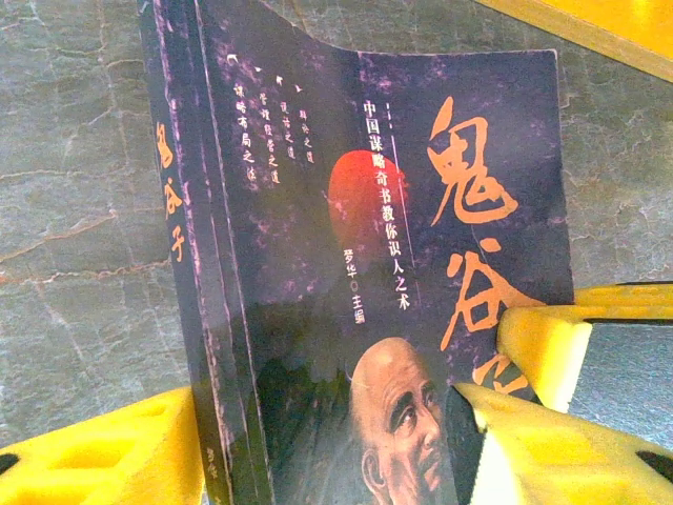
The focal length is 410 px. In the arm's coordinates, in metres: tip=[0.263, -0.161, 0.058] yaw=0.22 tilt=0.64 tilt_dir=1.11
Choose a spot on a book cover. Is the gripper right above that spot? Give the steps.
Book cover: pixel (365, 205)
Where the gripper would land: (317, 392)
Error right in the picture ~ 0.023 m
Error up in the picture ~ 0.050 m
Picture right, in the arm's axes = (cos(yaw), sin(yaw)) = (cos(0.22), sin(0.22)) = (0.976, 0.218)
Picture up, in the arm's axes = (-sin(yaw), cos(yaw)) = (-0.218, 0.976)
Move = error right * picture right + error up * picture up = 0.023 * (0.976, 0.218) + 0.050 * (-0.218, 0.976) = (0.012, 0.054) m
Goal = tip + move = (0.263, -0.161) + (0.012, 0.054) = (0.275, -0.107) m
Length of the move = sqrt(0.012**2 + 0.054**2) = 0.055 m
Lined up (within 0.02 m)? 0.055 >= 0.02, so no
